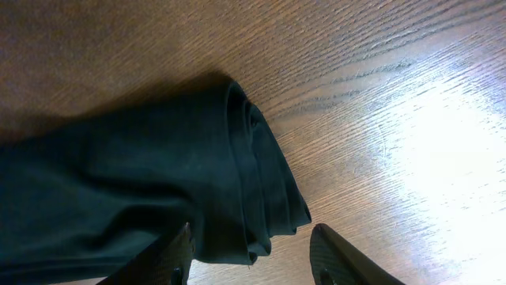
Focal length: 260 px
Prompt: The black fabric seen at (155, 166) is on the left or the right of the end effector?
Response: left

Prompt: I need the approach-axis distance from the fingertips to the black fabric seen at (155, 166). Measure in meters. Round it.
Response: 0.08 metres

